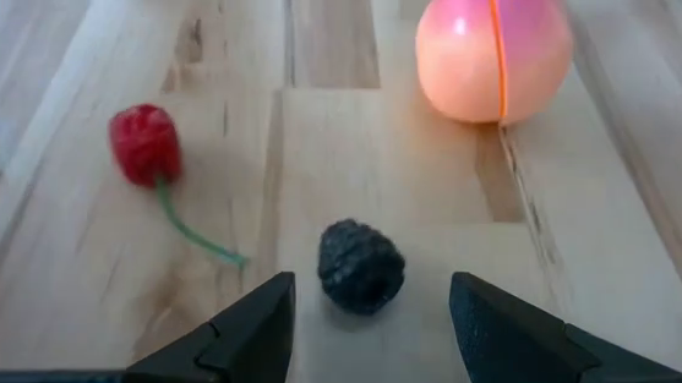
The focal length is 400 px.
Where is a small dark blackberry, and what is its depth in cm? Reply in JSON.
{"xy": [363, 266], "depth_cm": 10.2}
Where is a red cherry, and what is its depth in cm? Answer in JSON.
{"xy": [143, 142], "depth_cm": 11.9}
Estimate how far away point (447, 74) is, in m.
0.131
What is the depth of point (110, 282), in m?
0.111
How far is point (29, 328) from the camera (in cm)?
10.4
